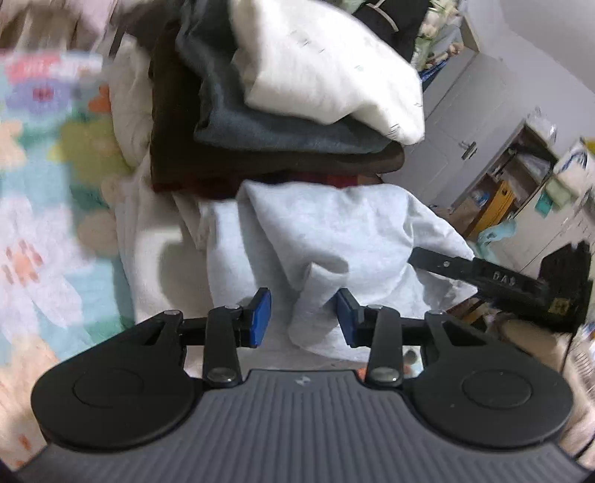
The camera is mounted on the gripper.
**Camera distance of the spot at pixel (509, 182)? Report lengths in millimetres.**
Approx. 2004 millimetres

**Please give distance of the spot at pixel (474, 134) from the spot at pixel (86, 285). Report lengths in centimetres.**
Approx. 286.9 centimetres

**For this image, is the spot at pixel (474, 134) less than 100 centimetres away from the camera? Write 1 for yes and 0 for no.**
0

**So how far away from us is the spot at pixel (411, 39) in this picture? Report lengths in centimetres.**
Approx. 94.8 centimetres

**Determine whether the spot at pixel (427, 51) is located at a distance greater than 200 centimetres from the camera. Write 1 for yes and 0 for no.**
0

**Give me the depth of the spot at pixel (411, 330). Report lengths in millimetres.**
Approx. 89 millimetres

